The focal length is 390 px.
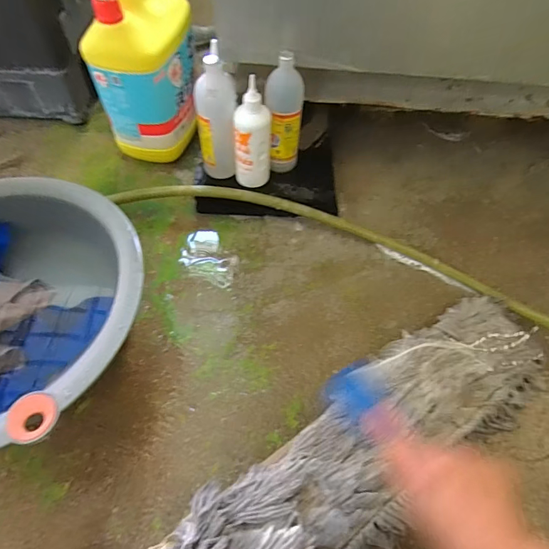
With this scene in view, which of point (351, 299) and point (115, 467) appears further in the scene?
point (351, 299)

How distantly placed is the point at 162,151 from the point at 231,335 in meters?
0.380

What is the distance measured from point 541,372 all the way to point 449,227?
28.0 cm

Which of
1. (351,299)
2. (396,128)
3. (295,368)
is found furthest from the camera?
(396,128)

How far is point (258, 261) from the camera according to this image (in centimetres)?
65.3

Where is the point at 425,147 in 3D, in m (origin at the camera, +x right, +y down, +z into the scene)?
(0.312, -0.263, 0.801)

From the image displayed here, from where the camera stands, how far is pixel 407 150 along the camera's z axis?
79.5cm

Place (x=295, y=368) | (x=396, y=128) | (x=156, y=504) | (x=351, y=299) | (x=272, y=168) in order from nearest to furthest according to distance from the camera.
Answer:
1. (x=156, y=504)
2. (x=295, y=368)
3. (x=351, y=299)
4. (x=272, y=168)
5. (x=396, y=128)

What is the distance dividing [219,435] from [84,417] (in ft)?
0.587

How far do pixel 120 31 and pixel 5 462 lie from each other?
0.604 meters

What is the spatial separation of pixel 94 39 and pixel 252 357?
527mm

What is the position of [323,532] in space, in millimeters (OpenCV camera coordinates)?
(50, 263, 395)

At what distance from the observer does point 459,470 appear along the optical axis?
0.327 m

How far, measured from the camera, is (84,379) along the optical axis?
40.9 centimetres

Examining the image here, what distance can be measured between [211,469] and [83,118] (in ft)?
2.396

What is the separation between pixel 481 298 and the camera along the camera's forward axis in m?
0.593

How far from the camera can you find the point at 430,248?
676 millimetres

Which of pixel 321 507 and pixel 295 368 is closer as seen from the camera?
pixel 321 507

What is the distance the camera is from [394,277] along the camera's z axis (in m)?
0.644

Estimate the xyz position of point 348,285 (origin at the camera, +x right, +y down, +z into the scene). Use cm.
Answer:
(12.2, 1.8, 63.4)

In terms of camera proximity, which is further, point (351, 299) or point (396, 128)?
point (396, 128)

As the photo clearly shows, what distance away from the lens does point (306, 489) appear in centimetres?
40.1

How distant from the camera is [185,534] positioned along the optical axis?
14.55 inches
